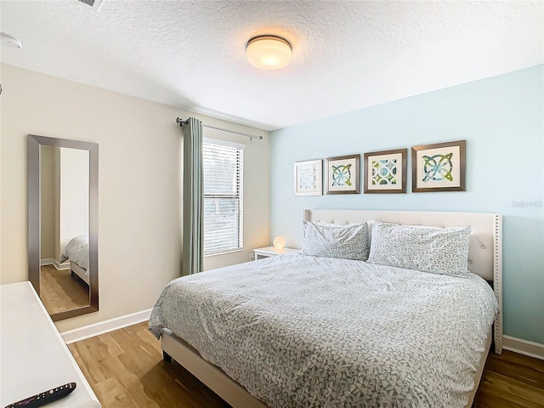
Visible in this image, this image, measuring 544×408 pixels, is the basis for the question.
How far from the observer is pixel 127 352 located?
2.41m

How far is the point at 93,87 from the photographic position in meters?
2.73

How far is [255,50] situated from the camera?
1.91 m

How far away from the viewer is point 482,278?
2.46m

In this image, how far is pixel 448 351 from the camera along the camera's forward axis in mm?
1224

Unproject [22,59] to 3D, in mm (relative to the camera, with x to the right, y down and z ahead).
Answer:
(-2032, -1173, 2227)

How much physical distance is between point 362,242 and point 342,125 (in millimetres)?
1633

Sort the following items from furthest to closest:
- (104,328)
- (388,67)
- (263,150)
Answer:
1. (263,150)
2. (104,328)
3. (388,67)

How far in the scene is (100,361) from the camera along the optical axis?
7.45 feet

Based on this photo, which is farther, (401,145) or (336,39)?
(401,145)

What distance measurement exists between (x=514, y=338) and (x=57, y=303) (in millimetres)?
4204

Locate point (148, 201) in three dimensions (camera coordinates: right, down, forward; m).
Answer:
(-1.42, -0.03, 3.14)

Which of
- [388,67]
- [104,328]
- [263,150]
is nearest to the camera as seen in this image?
[388,67]

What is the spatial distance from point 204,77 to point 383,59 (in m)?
1.57

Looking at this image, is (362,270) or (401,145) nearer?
(362,270)

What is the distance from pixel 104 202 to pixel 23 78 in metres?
1.23

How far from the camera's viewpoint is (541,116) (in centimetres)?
230

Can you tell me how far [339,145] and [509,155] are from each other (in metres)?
1.77

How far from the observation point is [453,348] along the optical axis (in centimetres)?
127

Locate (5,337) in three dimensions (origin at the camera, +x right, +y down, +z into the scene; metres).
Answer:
(-1.15, 0.58, 1.17)

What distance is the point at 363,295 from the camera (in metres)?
1.79

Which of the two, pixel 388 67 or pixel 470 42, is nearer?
pixel 470 42

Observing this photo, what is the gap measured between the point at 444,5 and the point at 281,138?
2.94m
